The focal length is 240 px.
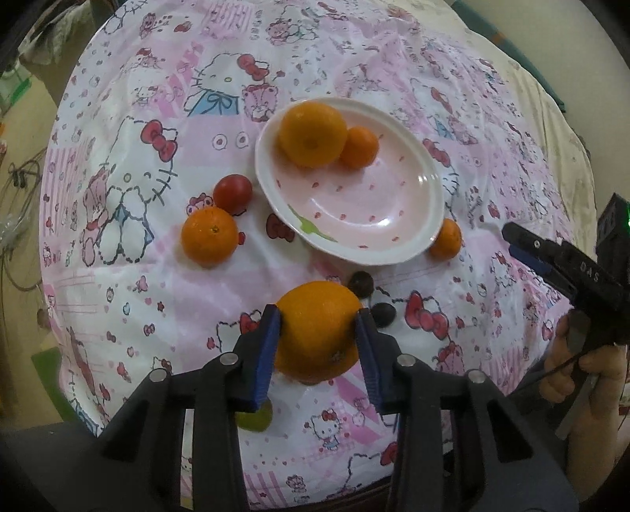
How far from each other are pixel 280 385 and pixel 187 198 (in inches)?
6.55

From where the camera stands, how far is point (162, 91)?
0.17 m

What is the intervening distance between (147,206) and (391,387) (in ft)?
0.64

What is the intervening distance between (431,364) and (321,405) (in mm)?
109

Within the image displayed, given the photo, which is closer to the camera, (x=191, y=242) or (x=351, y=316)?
(x=351, y=316)

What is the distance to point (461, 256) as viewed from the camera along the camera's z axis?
0.819ft

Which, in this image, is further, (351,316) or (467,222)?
(467,222)

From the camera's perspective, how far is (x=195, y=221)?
15.3cm

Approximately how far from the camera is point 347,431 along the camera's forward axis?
6.24 inches

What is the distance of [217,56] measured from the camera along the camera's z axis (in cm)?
21.9

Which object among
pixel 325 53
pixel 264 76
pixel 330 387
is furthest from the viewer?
pixel 325 53

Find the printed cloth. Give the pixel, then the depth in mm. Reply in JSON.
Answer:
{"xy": [118, 244], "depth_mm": 137}

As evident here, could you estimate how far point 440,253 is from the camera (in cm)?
23.0

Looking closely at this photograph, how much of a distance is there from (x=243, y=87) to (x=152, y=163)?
0.14 metres

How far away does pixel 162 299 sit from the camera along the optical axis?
14.6cm

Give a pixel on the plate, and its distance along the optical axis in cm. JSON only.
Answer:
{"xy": [427, 173], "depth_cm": 24.7}

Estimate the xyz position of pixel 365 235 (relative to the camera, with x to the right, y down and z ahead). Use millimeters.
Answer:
(46, -16, 223)

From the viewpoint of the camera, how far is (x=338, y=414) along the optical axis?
16.4 centimetres

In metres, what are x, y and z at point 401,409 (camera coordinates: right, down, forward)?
(0.027, 0.050, 0.062)
